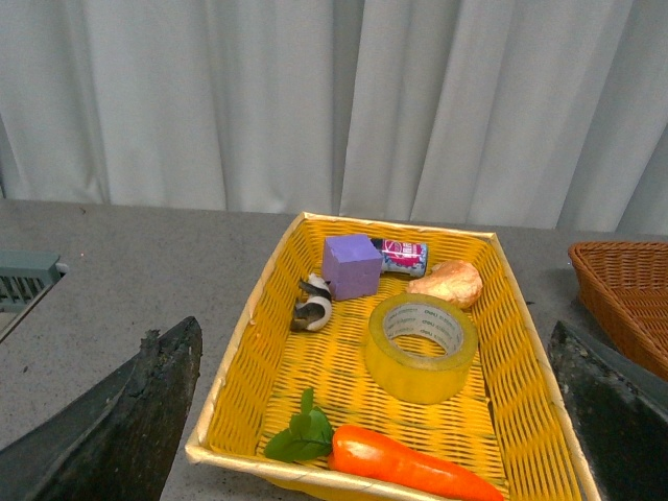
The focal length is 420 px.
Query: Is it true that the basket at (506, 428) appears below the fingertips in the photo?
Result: Yes.
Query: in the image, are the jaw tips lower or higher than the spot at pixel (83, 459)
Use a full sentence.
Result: In the image, the jaw tips appear higher than the spot at pixel (83, 459).
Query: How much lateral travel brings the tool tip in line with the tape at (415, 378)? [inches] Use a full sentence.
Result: Taken left-right from the claw, the tape at (415, 378) is located 3 inches to the right.
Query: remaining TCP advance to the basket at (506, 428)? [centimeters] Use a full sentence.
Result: Looking down the gripper's axis, the fingertips are behind the basket at (506, 428) by 17 centimeters.
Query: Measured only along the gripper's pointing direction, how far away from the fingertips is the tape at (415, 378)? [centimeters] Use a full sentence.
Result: Moving straight along its axis, the tool tip reaches the level of the tape at (415, 378) after 20 centimeters.
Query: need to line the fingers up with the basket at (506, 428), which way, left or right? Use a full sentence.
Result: Relative to my fingers, the basket at (506, 428) is on my right.
